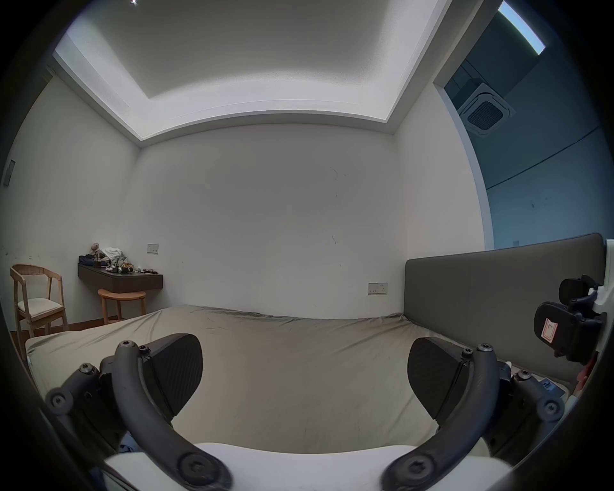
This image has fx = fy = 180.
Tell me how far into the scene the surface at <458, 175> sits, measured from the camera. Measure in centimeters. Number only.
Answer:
82.1
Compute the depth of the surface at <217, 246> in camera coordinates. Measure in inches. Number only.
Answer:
57.2
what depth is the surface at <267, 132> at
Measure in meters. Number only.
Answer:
1.588
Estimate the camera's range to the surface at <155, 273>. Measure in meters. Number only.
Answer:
1.368
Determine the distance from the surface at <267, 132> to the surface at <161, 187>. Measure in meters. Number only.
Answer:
1.300
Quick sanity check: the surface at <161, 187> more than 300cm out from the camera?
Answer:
No
